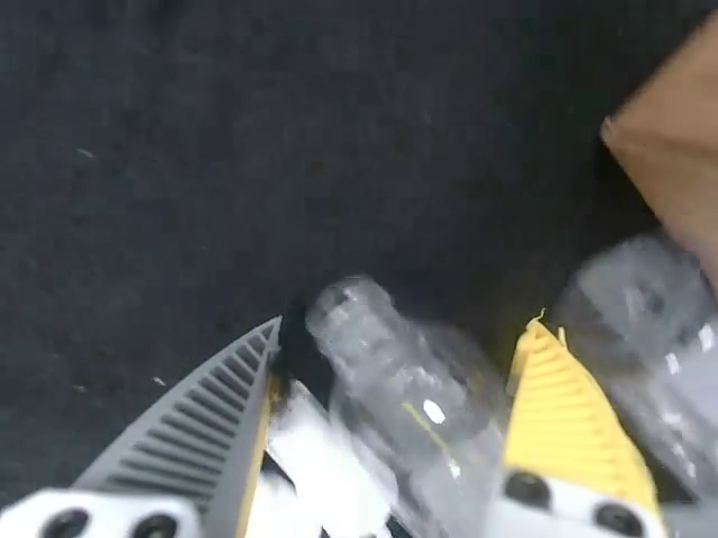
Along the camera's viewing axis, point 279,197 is 12.3 centimeters out.
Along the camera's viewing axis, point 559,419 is 9.4 centimeters out.
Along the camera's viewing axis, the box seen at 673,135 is 10.5 centimeters out.
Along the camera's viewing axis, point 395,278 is 13.4 centimeters out.
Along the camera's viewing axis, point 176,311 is 13.0 centimeters out.
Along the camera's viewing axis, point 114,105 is 11.2 centimeters out.
